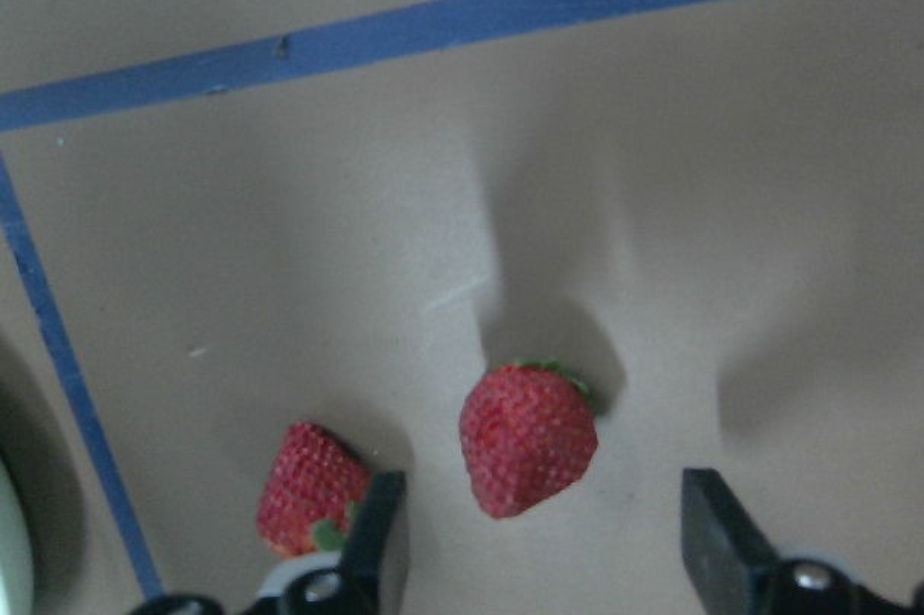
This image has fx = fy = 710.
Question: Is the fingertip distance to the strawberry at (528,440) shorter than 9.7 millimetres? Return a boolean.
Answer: false

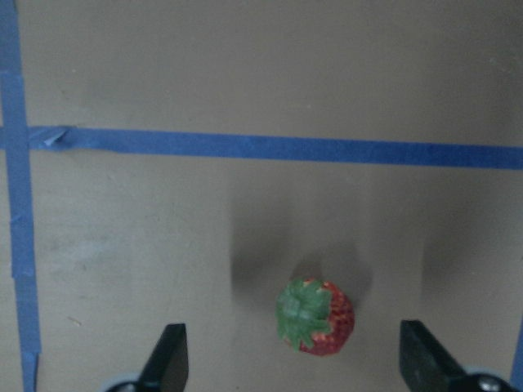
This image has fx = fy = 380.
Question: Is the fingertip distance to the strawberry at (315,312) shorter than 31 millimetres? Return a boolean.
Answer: true

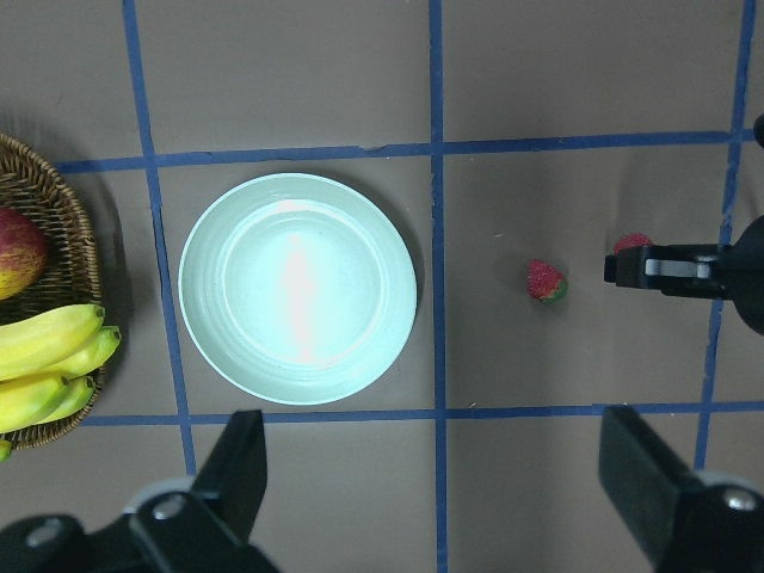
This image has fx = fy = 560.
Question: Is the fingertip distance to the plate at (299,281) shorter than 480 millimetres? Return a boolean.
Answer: true

